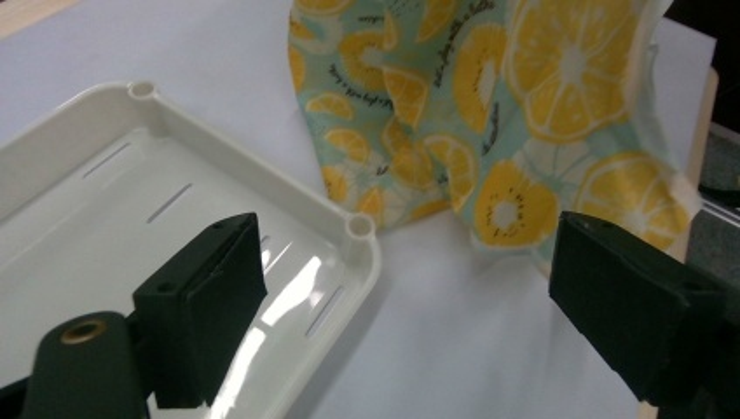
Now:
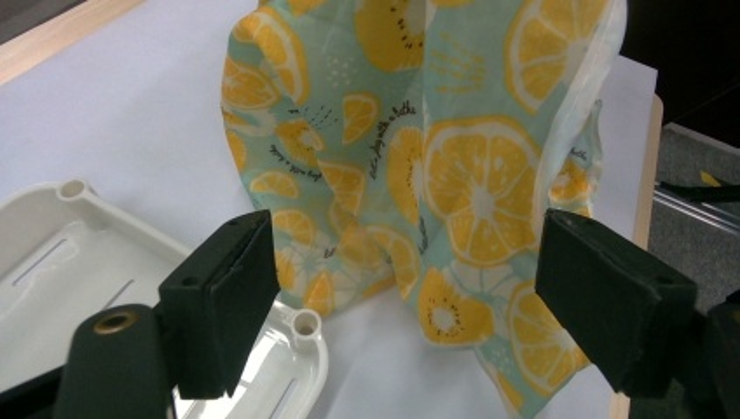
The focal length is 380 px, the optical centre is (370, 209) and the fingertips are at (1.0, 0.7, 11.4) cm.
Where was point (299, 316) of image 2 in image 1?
[353, 219]
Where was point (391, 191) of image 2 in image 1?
[456, 97]
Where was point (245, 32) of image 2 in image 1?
out of view
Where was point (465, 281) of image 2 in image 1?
[537, 163]
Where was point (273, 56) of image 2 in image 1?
out of view
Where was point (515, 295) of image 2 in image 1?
[588, 179]
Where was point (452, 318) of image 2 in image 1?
[515, 212]
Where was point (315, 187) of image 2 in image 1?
[369, 111]
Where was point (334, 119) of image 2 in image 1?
[415, 4]
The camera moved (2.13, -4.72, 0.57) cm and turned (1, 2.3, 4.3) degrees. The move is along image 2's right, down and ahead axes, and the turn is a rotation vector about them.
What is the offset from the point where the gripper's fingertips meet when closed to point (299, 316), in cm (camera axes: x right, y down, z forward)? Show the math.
Same point in image 1: (353, 219)
Lens distortion: small
Corrected for the turn = (353, 219) rotated by (-1, -2.3, -4.3) degrees = (339, 227)
Parallax in y = 227 - 316 = -89 px
Pixels from centre = 227 - 209 = 18 px
Depth = (focal length · move down - pixels from centre · move ahead) / parallax = (380 · (-4.72) - 18 · 0.57) / (-89) = (-1793.6 - 10.26) / (-89) = -1803.86 / (-89) = 20.3 cm
Right of the camera = (x - centre x) · depth / focal length = (299 - 370) · 20.3 / 380 = -3.8 cm
Down from the camera = (y - centre y) · depth / focal length = (316 - 209) · 20.3 / 380 = 5.7 cm
From the fingertips = (right, down, depth) - fingertips = (-3.8, 5.7, 20.3) - (1.0, 0.7, 11.4) = (-4.8, 5.0, 8.9) cm
Between the fingers? no
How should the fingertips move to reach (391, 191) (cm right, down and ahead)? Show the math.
Same point in image 1: (456, 97)
Lens distortion: small
Corrected for the turn = (456, 97) rotated by (-1, -2.3, -4.3) degrees = (431, 100)
Parallax in y = 100 - 191 = -91 px
Pixels from centre = 100 - 209 = -109 px
Depth = (focal length · move down - pixels from centre · move ahead) / parallax = (380 · (-4.72) - (-109) · 0.57) / (-91) = (-1793.6 - (-62.13)) / (-91) = -1731.47 / (-91) = 19.0 cm
Right of the camera = (x - centre x) · depth / focal length = (391 - 370) · 19.0 / 380 = 1.1 cm
Down from the camera = (y - centre y) · depth / focal length = (191 - 209) · 19.0 / 380 = -0.9 cm
From the fingertips = (right, down, depth) - fingertips = (1.1, -0.9, 19.0) - (1.0, 0.7, 11.4) = (0.1, -1.6, 7.6) cm
Between the fingers? no
